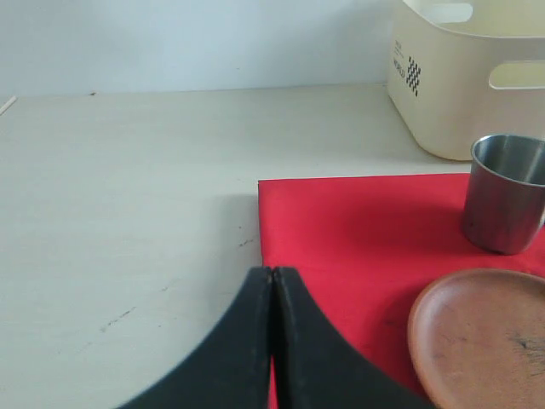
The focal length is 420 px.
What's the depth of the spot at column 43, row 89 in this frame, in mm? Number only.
651
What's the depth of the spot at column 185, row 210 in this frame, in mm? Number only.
423
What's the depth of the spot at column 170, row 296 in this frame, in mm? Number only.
336
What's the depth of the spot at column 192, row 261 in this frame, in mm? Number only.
365
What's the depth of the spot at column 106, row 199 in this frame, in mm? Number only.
441
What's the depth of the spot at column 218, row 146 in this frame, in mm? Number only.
524
